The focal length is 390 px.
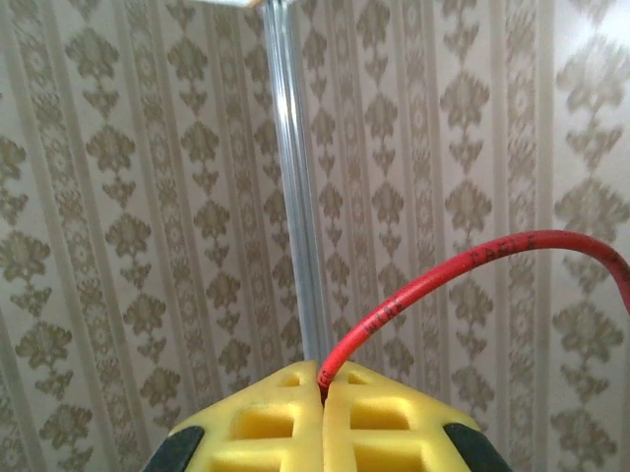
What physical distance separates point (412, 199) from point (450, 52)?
0.662 feet

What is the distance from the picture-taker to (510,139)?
1.461ft

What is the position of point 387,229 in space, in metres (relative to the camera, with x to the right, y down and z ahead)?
(0.113, -0.010, 0.629)

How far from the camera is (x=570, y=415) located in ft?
1.498

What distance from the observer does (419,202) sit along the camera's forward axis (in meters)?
0.567

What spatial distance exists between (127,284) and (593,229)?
25.08 inches

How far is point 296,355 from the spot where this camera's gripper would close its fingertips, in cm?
77.3

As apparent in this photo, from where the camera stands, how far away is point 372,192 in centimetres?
63.7

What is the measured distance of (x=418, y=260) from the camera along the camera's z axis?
59.2 cm

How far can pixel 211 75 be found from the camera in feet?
2.152

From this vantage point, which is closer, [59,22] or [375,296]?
[59,22]

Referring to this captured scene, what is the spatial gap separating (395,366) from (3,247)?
2.060 feet

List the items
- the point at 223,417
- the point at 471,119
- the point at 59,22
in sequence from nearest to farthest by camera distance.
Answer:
the point at 223,417, the point at 471,119, the point at 59,22

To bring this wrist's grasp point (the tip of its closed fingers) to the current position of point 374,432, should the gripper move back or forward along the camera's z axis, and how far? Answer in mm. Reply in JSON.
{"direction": "back", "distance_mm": 31}

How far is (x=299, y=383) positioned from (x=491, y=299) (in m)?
0.490

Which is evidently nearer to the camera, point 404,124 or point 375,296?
point 404,124

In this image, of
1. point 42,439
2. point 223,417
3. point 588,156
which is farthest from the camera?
point 42,439

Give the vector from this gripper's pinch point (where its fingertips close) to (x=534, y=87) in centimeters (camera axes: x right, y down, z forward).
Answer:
(23.3, -19.7, 31.9)

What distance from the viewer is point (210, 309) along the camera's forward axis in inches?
27.66

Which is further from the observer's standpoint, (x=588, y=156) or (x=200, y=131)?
(x=200, y=131)

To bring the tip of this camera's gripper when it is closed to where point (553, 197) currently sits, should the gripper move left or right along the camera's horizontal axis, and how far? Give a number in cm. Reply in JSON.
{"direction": "right", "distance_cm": 26.0}

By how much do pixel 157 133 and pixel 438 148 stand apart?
0.435 m

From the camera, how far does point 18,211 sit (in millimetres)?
517

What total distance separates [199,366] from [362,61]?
594mm

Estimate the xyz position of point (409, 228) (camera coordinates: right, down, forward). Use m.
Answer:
(0.141, -0.011, 0.591)

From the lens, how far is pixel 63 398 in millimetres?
574

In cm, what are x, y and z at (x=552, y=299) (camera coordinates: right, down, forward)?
(27.5, 7.5, 44.5)
